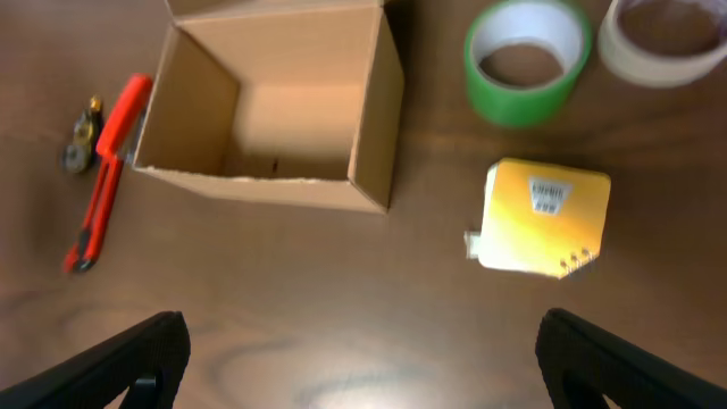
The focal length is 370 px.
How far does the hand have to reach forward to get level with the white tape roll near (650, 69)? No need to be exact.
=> ~224 millimeters
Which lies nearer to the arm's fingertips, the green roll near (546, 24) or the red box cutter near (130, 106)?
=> The green roll
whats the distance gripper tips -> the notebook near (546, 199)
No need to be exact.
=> ~233 millimeters
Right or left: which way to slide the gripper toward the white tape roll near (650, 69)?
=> Right
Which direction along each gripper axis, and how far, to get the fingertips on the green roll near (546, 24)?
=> 150 millimeters right / 80 millimeters up / 261 millimeters forward
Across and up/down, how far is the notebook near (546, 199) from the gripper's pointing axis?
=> 139 millimeters right / 41 millimeters down
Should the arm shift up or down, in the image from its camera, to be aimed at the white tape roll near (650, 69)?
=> Up
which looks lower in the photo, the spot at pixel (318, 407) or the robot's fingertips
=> The spot at pixel (318, 407)
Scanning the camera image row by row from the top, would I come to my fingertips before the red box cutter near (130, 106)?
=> No
